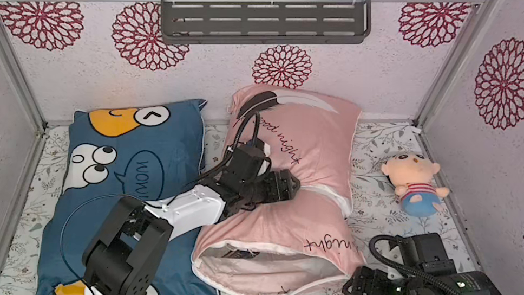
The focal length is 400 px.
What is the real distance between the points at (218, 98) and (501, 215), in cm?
78.4
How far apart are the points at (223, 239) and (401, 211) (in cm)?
49.3
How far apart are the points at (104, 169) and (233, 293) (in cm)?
44.5
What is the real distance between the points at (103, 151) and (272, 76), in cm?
52.5
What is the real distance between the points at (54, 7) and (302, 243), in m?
0.810
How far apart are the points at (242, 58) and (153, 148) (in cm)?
35.2
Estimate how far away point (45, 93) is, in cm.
118.4
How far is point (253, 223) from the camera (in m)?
0.882
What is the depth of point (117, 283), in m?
0.554
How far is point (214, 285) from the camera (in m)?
0.885
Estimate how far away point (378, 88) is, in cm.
120.8
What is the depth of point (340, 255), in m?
0.789
